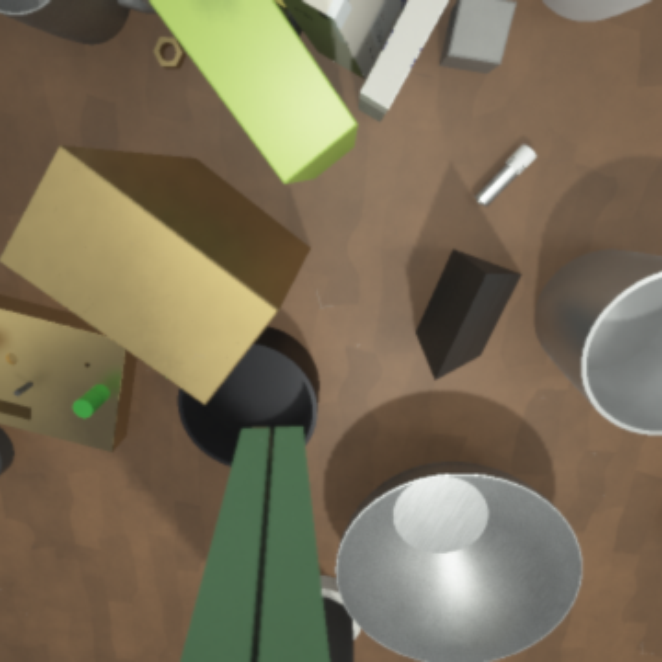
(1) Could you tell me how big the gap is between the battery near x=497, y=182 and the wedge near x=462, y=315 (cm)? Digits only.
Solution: 3.9
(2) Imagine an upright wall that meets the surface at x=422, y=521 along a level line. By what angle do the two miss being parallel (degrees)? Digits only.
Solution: 90
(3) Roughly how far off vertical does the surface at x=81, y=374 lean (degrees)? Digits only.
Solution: 89
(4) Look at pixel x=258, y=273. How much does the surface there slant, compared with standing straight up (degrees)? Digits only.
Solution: 0
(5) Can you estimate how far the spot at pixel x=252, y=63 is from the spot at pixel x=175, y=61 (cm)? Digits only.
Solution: 20.6
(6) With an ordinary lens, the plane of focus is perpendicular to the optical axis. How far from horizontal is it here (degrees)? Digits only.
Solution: 18
